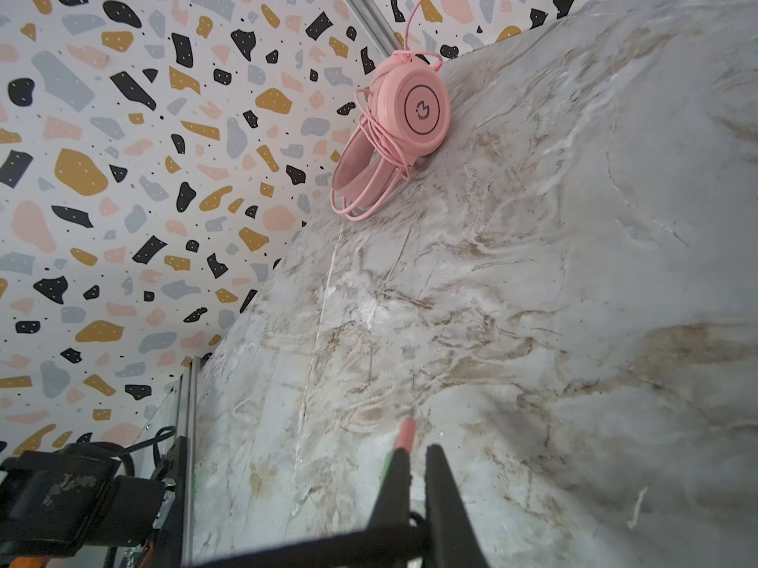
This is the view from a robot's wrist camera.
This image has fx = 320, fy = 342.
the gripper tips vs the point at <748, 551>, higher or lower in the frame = higher
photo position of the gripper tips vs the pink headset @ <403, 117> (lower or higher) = lower
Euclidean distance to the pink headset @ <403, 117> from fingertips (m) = 0.369
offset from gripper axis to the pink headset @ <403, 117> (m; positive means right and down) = (-0.013, -0.079)
